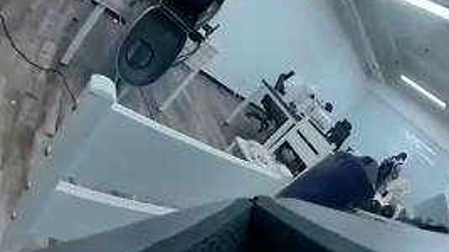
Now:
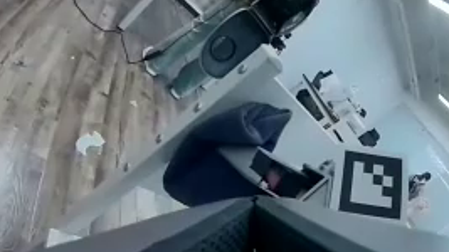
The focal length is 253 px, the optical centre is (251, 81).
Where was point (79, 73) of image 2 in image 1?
[22, 117]
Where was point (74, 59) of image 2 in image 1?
[15, 104]
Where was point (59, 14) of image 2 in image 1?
out of view
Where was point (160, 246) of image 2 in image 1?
on the gripper
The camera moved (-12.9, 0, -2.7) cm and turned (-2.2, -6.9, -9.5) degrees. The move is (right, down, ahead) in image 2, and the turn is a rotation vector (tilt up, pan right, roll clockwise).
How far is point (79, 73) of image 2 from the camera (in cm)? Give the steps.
Same point in image 1: (22, 117)
Lens distortion: too large to triangulate
Estimated depth ≈ 111.1 cm
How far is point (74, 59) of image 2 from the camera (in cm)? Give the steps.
Same point in image 1: (15, 104)
Lens distortion: too large to triangulate
Estimated depth ≈ 113.3 cm
